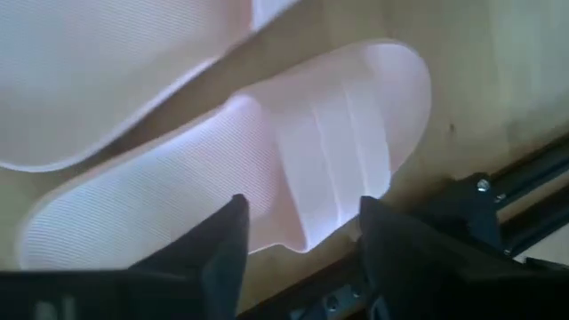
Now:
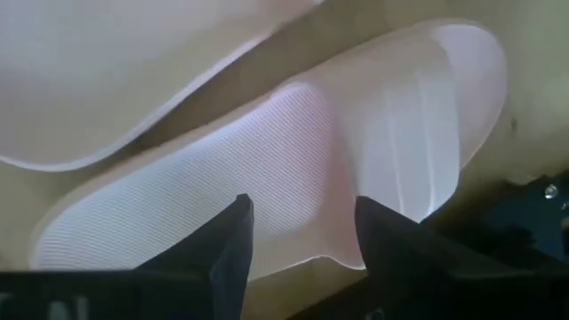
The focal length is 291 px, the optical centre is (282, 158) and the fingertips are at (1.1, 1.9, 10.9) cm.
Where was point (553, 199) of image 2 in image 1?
[486, 192]
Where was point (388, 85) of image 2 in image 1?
[317, 100]
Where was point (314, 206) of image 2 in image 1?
[266, 201]
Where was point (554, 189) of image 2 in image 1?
[485, 183]
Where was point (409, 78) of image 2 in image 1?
[335, 94]
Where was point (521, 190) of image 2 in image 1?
[458, 184]
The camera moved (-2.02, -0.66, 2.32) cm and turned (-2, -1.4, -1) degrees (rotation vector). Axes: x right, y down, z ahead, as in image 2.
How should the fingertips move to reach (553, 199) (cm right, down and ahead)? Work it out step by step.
Same point in image 1: (486, 192)
Lens distortion: small
Corrected for the turn = (486, 192) rotated by (2, 1.4, 1) degrees = (495, 186)
Shift in x = 495 - 553 = -58 px
Pixels from centre = 495 - 282 = 213 px
Depth = (focal length * move right - pixels from centre * move ahead) / shift = (291 * (-2.02) - 213 * 2.32) / (-58) = (-587.82 - 494.16) / (-58) = -1081.98 / (-58) = 18.7 cm
Right of the camera ~ 17.6 cm
Down from the camera ~ 2.7 cm
Offset = (right, down, depth) - fingertips = (17.6, 2.7, 18.7) - (1.1, 1.9, 10.9) = (16.5, 0.8, 7.8) cm
Between the fingers? no
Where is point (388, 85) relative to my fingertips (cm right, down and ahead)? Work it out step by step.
Same point in image 1: (317, 100)
Lens distortion: small
Corrected for the turn = (317, 100) rotated by (2, 1.4, 1) degrees = (326, 90)
Shift in x = 326 - 388 = -62 px
Pixels from centre = 326 - 282 = 44 px
Depth = (focal length * move right - pixels from centre * move ahead) / shift = (291 * (-2.02) - 44 * 2.32) / (-62) = (-587.82 - 102.08) / (-62) = -689.9 / (-62) = 11.1 cm
Right of the camera = (x - centre x) * depth / focal length = (388 - 282) * 11.1 / 291 = 4.0 cm
Down from the camera = (y - centre y) * depth / focal length = (85 - 158) * 11.1 / 291 = -2.8 cm
Offset = (right, down, depth) - fingertips = (4.0, -2.8, 11.1) - (1.1, 1.9, 10.9) = (2.9, -4.7, 0.2) cm
Between the fingers? no
